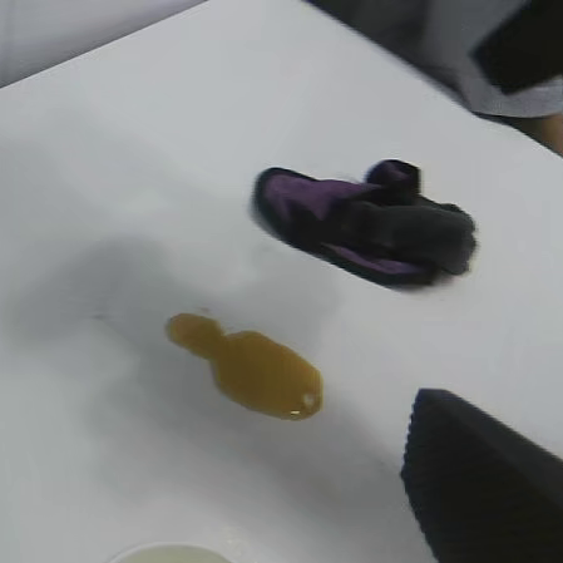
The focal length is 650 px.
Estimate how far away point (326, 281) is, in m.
0.408
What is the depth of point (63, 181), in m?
0.390
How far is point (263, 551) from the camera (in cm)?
28.5
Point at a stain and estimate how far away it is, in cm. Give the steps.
Location: (260, 373)
Edge pixels: (166, 325), (321, 405)
Apparent size = √((321 − 166)² + (405 − 325)²) = 174 px
Actual size ≈ 9.3 cm
Distance = focal length × actual size / apparent size = 650 × 9.3 / 174 = 34.7 cm
